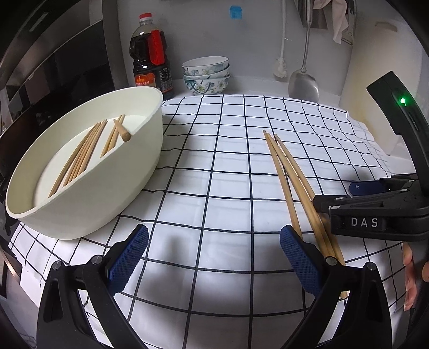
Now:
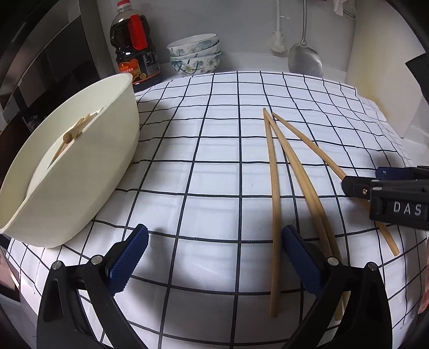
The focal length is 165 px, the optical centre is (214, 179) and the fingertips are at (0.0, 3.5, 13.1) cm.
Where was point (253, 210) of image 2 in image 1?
[262, 209]
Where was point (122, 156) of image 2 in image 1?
[152, 162]
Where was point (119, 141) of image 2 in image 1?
[152, 148]
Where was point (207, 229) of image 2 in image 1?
[227, 223]
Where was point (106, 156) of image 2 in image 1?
[143, 159]
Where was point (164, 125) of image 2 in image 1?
[182, 138]
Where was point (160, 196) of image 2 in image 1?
[185, 197]
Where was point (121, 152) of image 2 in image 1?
[152, 159]
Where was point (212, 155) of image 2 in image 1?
[227, 166]
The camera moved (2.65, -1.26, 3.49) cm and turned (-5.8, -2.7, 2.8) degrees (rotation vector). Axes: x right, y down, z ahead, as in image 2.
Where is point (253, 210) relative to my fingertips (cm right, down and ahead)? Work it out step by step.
In image 1: (262, 209)
Lens distortion: small
With the camera's turn undone = (262, 209) rotated by (5.8, 2.7, -2.8) degrees = (271, 190)
Shift in y = 190 - 210 = -20 px
Pixels from centre = 190 - 179 = 11 px
Depth = (focal length * move down - pixels from centre * move ahead) / shift = (165 * (-1.26) - 11 * 3.49) / (-20) = (-207.9 - 38.39) / (-20) = -246.29 / (-20) = 12.3 cm
Right of the camera = (x - centre x) * depth / focal length = (253 - 214) * 12.3 / 165 = 2.9 cm
Down from the camera = (y - centre y) * depth / focal length = (210 - 179) * 12.3 / 165 = 2.3 cm
Offset = (right, down, depth) - fingertips = (2.9, 2.3, 12.3) - (0.0, 3.5, 13.1) = (2.9, -1.2, -0.8) cm
Would the fingertips close on that exact spot? maybe
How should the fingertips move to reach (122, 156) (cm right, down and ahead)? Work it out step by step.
In image 1: (152, 162)
Lens distortion: too large to triangulate
Estimated depth ≈ 13.8 cm
Right of the camera ≈ -8.8 cm
Down from the camera ≈ -2.2 cm
Offset = (right, down, depth) - fingertips = (-8.8, -2.2, 13.8) - (0.0, 3.5, 13.1) = (-8.8, -5.7, 0.7) cm
Would the fingertips close on that exact spot? no
